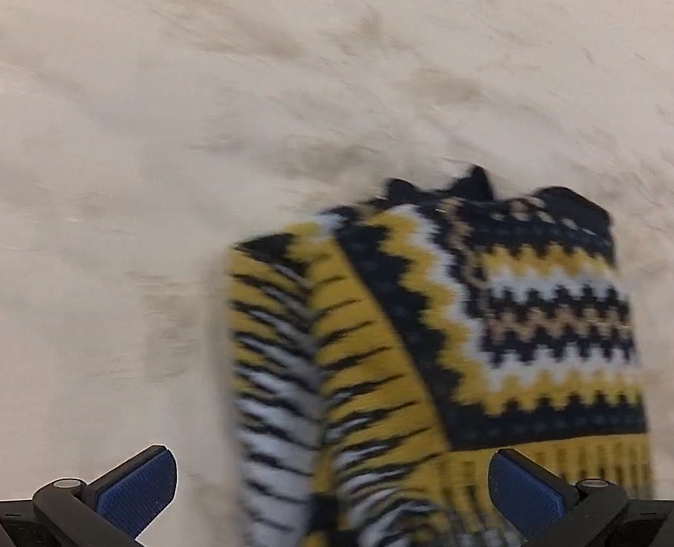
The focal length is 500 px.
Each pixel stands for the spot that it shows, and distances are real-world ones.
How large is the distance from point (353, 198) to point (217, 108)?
86 millimetres

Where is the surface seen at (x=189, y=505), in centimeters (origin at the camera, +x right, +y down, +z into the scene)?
(-5.9, 9.0, 17.4)

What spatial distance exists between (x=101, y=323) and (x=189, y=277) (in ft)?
0.144

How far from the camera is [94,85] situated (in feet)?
0.768

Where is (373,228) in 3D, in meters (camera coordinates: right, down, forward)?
(0.017, -0.021, 0.225)

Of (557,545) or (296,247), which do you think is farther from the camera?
(296,247)

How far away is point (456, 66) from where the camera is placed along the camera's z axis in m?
0.297

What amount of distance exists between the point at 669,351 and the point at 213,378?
11.10 inches

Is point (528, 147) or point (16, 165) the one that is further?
point (528, 147)

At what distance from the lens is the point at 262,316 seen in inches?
8.22

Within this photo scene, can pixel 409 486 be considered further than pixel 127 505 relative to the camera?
Yes

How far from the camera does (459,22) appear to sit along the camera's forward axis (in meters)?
0.313

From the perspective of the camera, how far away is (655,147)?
34.5 cm

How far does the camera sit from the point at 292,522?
0.179m

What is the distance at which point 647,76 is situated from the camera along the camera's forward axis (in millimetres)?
402

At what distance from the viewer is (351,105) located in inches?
10.65

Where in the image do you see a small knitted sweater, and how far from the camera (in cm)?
(472, 321), 21.0 cm

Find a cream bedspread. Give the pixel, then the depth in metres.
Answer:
(73, 195), 0.209 metres

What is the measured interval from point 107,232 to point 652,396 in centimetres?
31.6
